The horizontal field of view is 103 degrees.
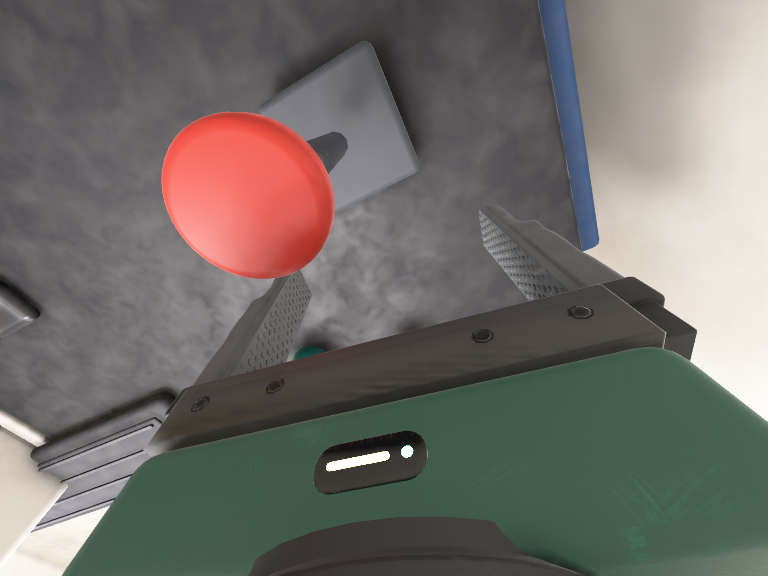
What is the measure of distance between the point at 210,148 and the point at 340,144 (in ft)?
0.496

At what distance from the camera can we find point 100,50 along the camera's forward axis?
0.298 meters

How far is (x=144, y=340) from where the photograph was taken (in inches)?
18.58

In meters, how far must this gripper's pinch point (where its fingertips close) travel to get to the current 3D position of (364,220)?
0.213

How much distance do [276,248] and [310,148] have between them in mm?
28

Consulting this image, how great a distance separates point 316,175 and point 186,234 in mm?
39

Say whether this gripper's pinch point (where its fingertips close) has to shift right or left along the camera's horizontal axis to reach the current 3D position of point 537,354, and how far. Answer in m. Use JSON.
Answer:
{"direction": "right", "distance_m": 0.026}

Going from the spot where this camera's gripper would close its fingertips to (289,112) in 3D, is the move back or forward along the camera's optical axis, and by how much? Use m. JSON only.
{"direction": "forward", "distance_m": 0.098}

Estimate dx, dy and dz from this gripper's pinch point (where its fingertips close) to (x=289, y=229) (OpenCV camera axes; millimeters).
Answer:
(-29, 4, -102)

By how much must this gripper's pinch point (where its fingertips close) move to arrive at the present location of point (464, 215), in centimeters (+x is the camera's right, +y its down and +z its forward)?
(9.8, -7.1, 20.0)

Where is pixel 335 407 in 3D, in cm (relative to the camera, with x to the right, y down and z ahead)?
(-1.0, 2.5, 6.3)

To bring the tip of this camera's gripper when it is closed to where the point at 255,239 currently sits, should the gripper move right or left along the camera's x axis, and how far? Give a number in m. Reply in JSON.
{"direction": "left", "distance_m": 0.039}

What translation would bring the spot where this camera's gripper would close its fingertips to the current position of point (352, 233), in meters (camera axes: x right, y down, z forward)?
(-0.044, -0.050, 0.209)

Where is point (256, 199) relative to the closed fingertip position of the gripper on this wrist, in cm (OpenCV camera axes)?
(-3.6, -0.3, -10.6)

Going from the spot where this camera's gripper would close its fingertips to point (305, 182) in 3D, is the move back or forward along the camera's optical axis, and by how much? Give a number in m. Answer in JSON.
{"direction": "back", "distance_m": 0.108}

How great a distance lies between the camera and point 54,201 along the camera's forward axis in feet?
1.204

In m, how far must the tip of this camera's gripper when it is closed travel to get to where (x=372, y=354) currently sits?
0.117

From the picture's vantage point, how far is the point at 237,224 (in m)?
0.081

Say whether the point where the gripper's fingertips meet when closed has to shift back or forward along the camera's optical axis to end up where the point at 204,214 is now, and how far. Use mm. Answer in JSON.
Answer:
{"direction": "back", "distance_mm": 105}

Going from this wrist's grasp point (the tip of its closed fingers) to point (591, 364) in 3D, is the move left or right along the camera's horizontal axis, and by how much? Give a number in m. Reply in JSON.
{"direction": "right", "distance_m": 0.032}
